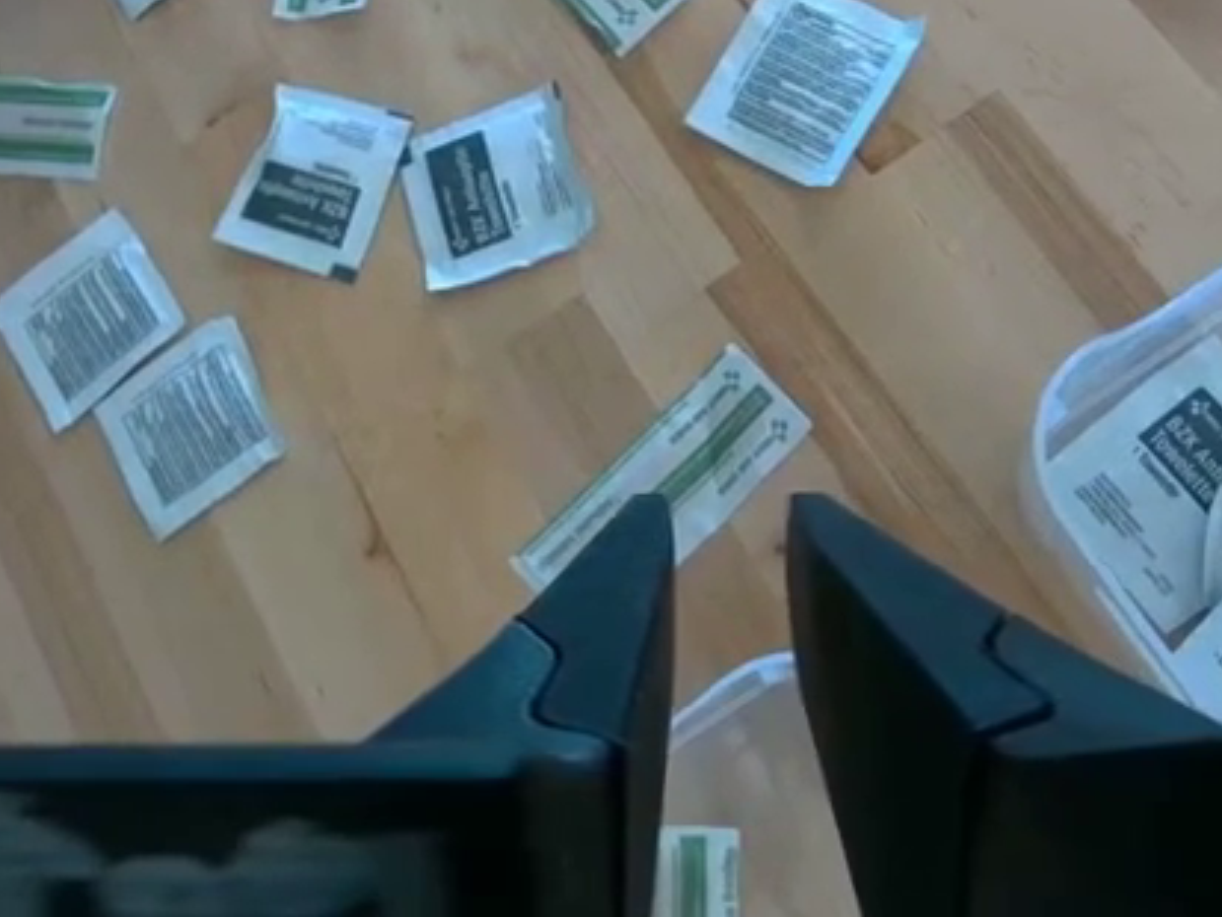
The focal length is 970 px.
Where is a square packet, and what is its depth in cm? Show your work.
Position in the image: (501, 205)
Endpoints: (411, 215), (575, 164)
Size in pixels = √((575 − 411)² + (215 − 164)²) = 172 px
True size ≈ 5.3 cm
Depth = focal length × true size / size in pixels = 970 × 5.3 / 172 = 29.9 cm
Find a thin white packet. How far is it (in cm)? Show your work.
Position in the image: (87, 315)
Endpoints: (21, 370), (155, 267)
Size in pixels = √((155 − 21)² + (370 − 267)²) = 169 px
True size ≈ 5.7 cm
Depth = focal length × true size / size in pixels = 970 × 5.7 / 169 = 32.7 cm
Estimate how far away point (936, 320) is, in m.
0.263
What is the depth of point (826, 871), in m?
0.244
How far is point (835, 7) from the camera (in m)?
0.282
